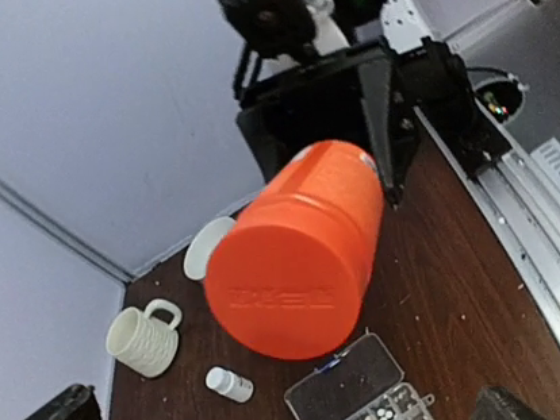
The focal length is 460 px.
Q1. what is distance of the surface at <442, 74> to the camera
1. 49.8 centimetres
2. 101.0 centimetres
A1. 1

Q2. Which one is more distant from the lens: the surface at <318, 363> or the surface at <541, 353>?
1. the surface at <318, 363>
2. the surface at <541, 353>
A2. 1

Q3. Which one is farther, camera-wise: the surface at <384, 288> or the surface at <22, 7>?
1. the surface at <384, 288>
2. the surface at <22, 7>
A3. 2

